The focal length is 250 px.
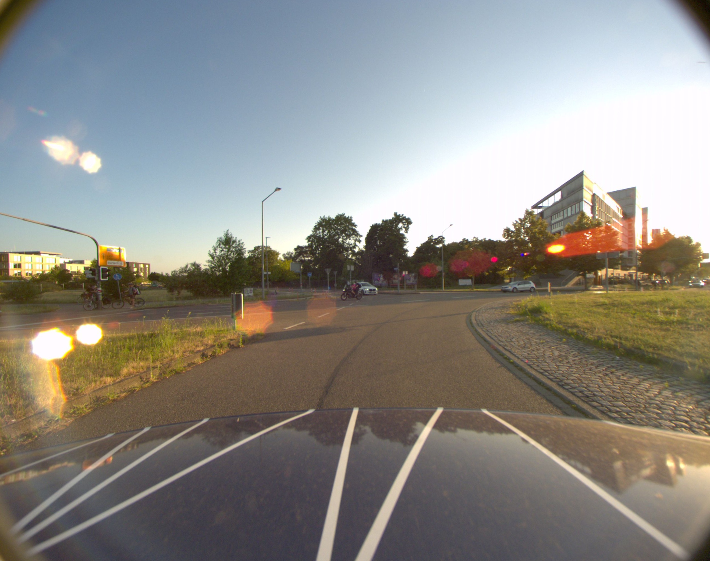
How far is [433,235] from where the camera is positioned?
7632cm

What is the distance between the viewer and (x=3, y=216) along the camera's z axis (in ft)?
42.9

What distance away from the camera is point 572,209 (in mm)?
68079

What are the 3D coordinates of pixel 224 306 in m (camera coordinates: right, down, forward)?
(-10.14, 1.80, 19.16)

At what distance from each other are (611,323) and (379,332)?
21.9ft

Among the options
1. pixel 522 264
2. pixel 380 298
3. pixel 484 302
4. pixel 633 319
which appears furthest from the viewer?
pixel 522 264

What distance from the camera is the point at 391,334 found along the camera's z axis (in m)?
7.60

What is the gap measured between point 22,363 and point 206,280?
24.2 m

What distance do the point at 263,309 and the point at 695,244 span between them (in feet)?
288

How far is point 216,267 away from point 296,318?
2110 cm

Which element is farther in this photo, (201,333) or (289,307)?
(289,307)

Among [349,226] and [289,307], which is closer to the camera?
[289,307]

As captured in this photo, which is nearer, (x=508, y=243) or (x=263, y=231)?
(x=263, y=231)

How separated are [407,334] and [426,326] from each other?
155 cm

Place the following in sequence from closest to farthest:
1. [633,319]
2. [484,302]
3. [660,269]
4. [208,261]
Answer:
[633,319] < [484,302] < [208,261] < [660,269]

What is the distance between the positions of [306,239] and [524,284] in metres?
54.1

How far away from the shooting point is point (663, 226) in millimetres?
57643

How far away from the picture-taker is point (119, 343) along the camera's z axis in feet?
21.0

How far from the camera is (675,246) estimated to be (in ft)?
163

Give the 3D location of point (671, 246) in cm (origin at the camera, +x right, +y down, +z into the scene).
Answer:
(6255, -730, 4954)

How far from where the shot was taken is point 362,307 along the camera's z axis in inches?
635

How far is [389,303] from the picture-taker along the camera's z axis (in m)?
18.6

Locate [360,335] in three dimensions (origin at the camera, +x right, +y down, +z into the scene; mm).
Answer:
(130, 1608, 7653)
